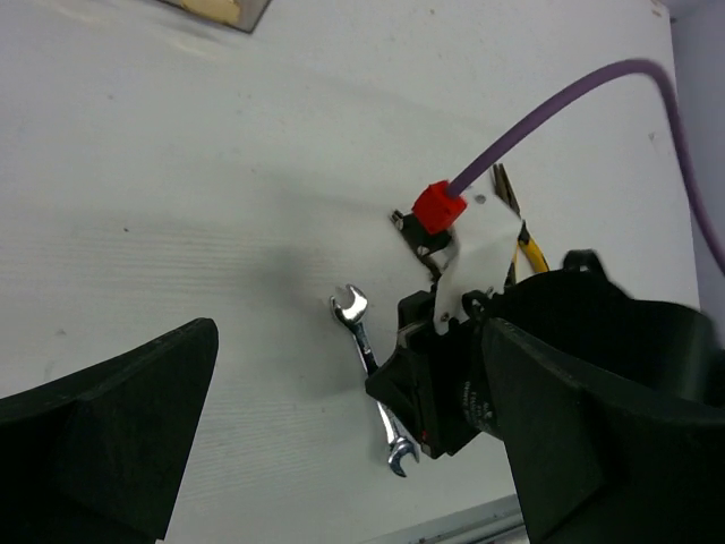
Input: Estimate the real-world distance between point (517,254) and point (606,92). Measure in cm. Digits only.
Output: 33.0
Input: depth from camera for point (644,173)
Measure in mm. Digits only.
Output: 640
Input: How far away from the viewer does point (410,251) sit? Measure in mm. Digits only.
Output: 400
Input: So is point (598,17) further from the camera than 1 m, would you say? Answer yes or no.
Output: No
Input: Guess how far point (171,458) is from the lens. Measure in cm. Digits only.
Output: 11.5
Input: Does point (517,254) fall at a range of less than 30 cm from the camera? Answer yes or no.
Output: No
